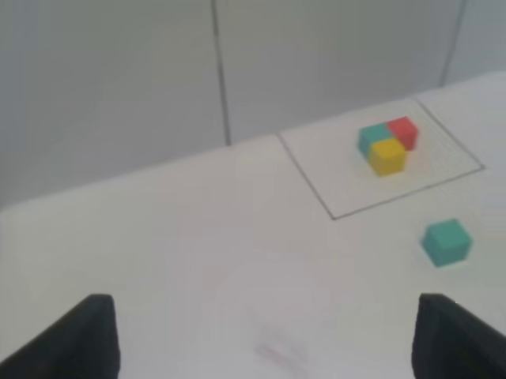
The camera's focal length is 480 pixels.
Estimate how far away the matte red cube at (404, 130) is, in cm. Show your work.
Physical span ≈ 4.8 cm
Endpoints: (395, 120), (415, 142)
Span in the image = √((415 - 395)² + (142 - 120)²) = 30 px
Depth = focal length × physical span / span in the image = 480 × 4.8 / 30 = 76.8 cm
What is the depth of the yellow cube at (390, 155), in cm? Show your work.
Physical span ≈ 5.8 cm
Endpoints: (369, 162), (405, 151)
Span in the image = √((405 - 369)² + (162 - 151)²) = 38 px
Depth = focal length × physical span / span in the image = 480 × 5.8 / 38 = 73.3 cm
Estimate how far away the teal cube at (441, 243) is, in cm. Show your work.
Physical span ≈ 5.6 cm
Endpoints: (424, 248), (469, 236)
Span in the image = √((469 - 424)² + (248 - 236)²) = 47 px
Depth = focal length × physical span / span in the image = 480 × 5.6 / 47 = 57.2 cm
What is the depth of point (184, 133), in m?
0.780
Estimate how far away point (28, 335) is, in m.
0.609
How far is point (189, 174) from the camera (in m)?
0.796
